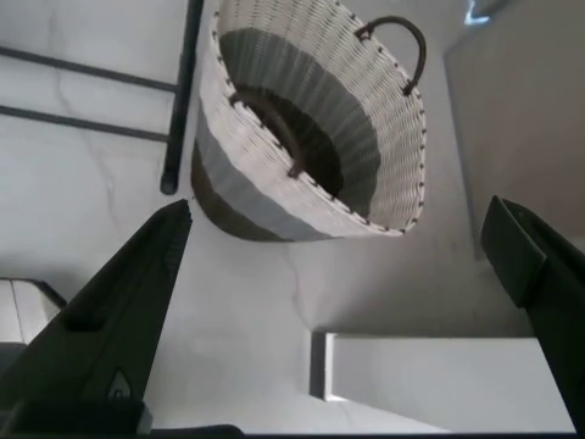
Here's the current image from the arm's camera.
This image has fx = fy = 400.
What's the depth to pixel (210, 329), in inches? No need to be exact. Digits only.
36
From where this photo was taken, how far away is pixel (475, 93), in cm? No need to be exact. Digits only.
130
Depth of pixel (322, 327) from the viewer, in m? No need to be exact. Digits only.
1.01
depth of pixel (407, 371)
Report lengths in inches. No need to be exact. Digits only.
26
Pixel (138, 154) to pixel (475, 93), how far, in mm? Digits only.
1076
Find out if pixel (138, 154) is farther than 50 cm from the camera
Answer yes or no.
yes
